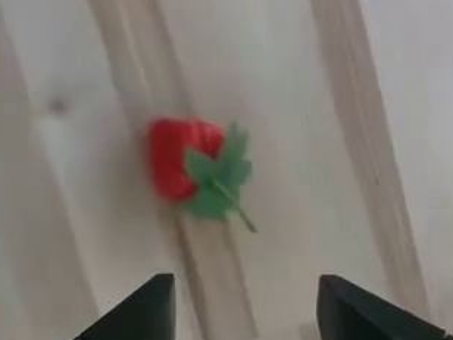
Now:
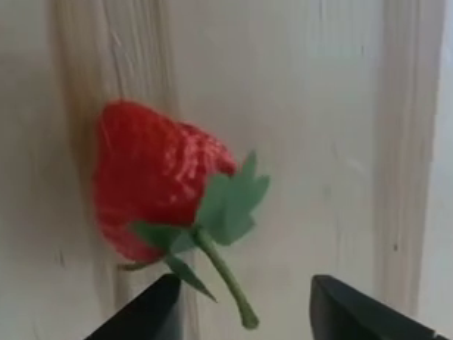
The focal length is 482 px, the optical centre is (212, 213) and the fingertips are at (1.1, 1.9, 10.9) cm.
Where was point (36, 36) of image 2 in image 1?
[105, 84]
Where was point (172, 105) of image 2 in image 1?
[187, 104]
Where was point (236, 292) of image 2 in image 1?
[243, 215]
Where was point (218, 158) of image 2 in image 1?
[212, 134]
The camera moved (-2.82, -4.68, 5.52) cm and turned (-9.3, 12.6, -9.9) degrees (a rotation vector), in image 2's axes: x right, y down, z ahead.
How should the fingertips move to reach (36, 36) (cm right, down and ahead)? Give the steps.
Same point in image 1: (105, 84)
Lens distortion: small
With the camera's turn undone = (105, 84) rotated by (9.3, -12.6, 9.9) degrees = (11, -47)
Parallax in y = -47 − 36 = -83 px
Pixels from centre = -47 − 213 = -260 px
Depth = (focal length × move down − pixels from centre × move ahead) ÷ parallax = (482 × (-4.68) − (-260) × 5.52) ÷ (-83) = (-2255.76 − (-1435.2)) ÷ (-83) = -820.56 ÷ (-83) = 9.9 cm
Right of the camera = (x − centre x) × depth ÷ focal length = (36 − 212) × 9.9 ÷ 482 = -3.6 cm
Down from the camera = (y − centre y) × depth ÷ focal length = (36 − 213) × 9.9 ÷ 482 = -3.6 cm
From the fingertips = (right, down, depth) − fingertips = (-3.6, -3.6, 9.9) − (1.1, 1.9, 10.9) = (-4.7, -5.5, -1.0) cm
Between the fingers? no
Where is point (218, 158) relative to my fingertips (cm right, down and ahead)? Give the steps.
Same point in image 1: (212, 134)
Lens distortion: small
With the camera's turn undone = (212, 134) rotated by (9.3, -12.6, 9.9) degrees = (124, 40)
Parallax in y = 40 − 158 = -118 px
Pixels from centre = 40 − 213 = -173 px
Depth = (focal length × move down − pixels from centre × move ahead) ÷ parallax = (482 × (-4.68) − (-173) × 5.52) ÷ (-118) = (-2255.76 − (-954.96)) ÷ (-118) = -1300.8 ÷ (-118) = 11.0 cm
Right of the camera = (x − centre x) × depth ÷ focal length = (218 − 212) × 11.0 ÷ 482 = 0.1 cm
Down from the camera = (y − centre y) × depth ÷ focal length = (158 − 213) × 11.0 ÷ 482 = -1.3 cm
From the fingertips = (right, down, depth) − fingertips = (0.1, -1.3, 11.0) − (1.1, 1.9, 10.9) = (-1.0, -3.2, 0.1) cm
Between the fingers? no
